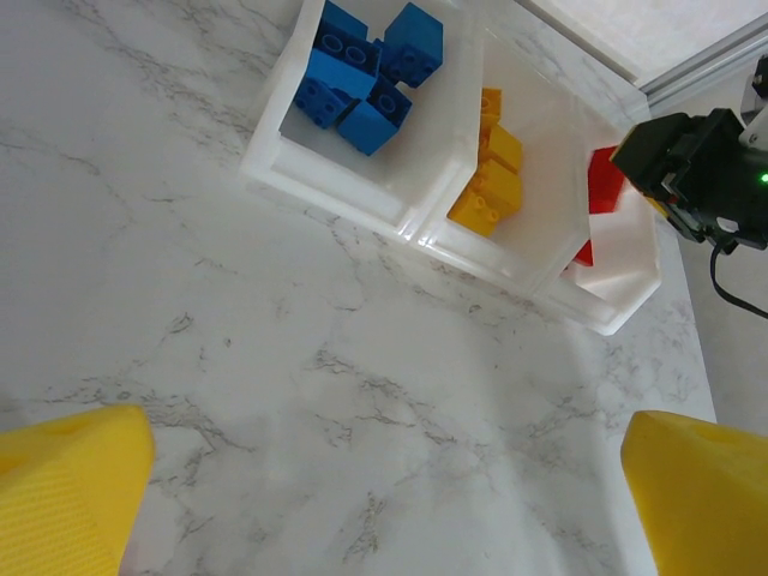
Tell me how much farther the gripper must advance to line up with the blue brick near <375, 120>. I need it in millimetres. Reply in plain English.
Only counting the approach direction, the blue brick near <375, 120> is forward of the fingertip plane by 261 mm.
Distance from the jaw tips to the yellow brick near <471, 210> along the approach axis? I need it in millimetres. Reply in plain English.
Moving straight along its axis, the tool tip reaches the level of the yellow brick near <471, 210> after 278 mm.
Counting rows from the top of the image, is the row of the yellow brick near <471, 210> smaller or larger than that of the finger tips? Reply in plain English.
The row number is smaller for the yellow brick near <471, 210>.
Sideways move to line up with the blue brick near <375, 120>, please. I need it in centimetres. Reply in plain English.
The side-to-side move that centers the gripper on the blue brick near <375, 120> is 1.1 cm left.
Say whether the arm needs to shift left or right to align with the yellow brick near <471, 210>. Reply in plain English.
The yellow brick near <471, 210> is positioned to the gripper's right.
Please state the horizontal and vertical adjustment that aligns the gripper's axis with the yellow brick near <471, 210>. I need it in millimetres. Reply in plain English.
In the gripper's frame, pointing the fingers straight at the yellow brick near <471, 210> calls for a shift of 62 mm right and 56 mm down.
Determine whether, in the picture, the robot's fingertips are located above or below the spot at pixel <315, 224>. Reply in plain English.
In the picture, the robot's fingertips are below the spot at pixel <315, 224>.
